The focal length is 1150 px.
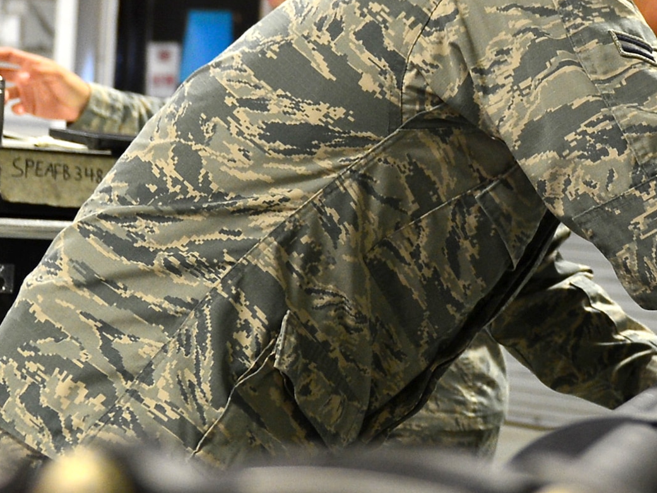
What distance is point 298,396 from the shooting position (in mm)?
1229

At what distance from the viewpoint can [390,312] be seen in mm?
1272

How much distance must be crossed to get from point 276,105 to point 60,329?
0.36m

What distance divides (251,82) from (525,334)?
647 mm

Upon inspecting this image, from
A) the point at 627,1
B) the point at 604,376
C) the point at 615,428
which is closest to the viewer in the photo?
the point at 615,428

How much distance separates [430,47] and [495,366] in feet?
3.20

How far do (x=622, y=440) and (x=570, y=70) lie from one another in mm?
666

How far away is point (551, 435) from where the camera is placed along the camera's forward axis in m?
0.48

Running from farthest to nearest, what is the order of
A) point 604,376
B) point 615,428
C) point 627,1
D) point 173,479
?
point 604,376
point 627,1
point 615,428
point 173,479

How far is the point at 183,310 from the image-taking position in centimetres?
123

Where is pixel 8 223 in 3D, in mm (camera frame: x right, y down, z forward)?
(-629, -44, 2236)

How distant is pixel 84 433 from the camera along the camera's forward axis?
1263 mm

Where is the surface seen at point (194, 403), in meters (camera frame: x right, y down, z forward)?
(-0.14, 0.17, 1.22)

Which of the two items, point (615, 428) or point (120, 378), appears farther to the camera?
point (120, 378)

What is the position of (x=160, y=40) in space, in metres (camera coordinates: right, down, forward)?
(-0.92, -1.13, 6.25)

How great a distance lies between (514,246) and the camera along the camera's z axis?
130 centimetres

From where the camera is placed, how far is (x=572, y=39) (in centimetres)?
108

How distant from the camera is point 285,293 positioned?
1.21 meters

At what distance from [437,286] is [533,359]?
46 cm

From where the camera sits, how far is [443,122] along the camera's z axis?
1217 mm

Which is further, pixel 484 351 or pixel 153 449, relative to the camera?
pixel 484 351

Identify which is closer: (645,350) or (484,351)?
(645,350)

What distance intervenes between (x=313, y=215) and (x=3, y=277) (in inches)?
48.2
